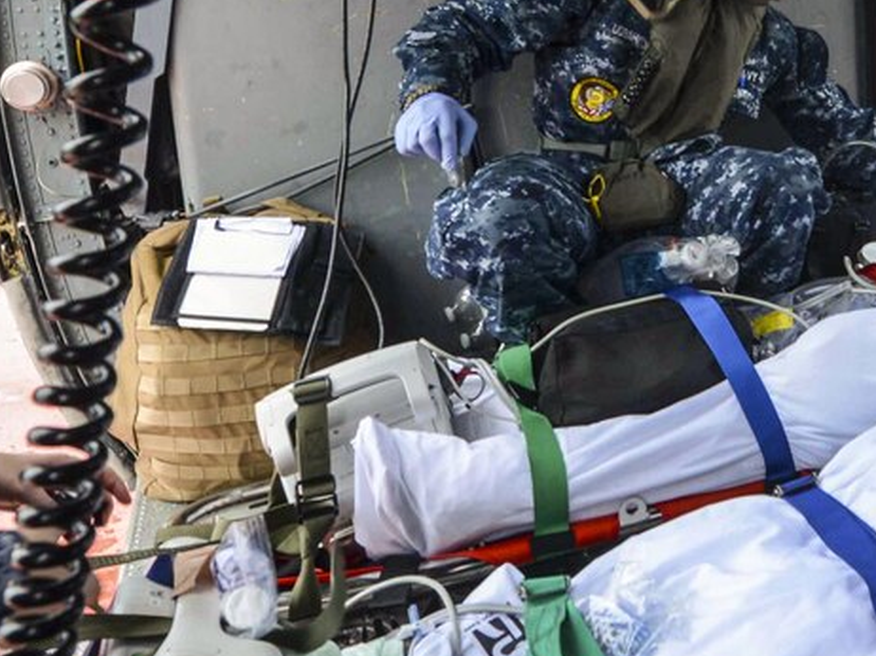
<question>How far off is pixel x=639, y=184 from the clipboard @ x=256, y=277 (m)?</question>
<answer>0.65 metres</answer>
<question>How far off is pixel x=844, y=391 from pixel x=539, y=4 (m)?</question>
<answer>0.86 metres</answer>
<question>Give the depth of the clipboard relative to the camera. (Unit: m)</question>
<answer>2.17 metres</answer>
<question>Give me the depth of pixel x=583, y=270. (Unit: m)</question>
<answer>2.37 metres</answer>
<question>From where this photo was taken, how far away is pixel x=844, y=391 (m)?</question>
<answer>1.84 metres</answer>
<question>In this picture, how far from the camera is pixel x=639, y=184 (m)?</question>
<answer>2.37 metres</answer>
